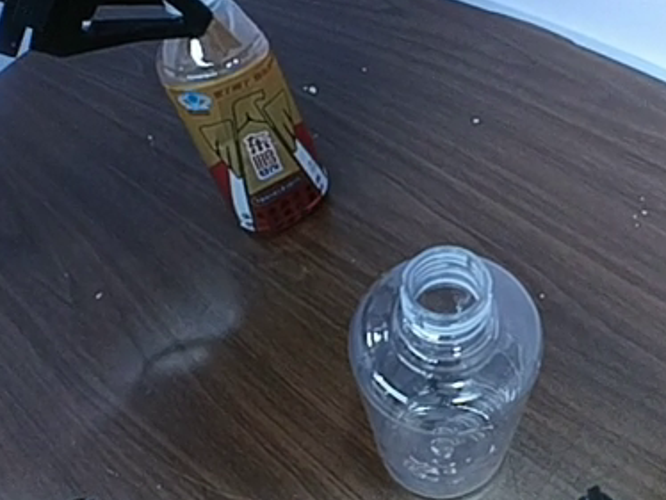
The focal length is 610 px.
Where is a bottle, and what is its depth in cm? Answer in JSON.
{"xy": [446, 337], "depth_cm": 17.5}
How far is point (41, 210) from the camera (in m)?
0.46
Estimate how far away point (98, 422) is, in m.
0.34
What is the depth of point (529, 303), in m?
0.20
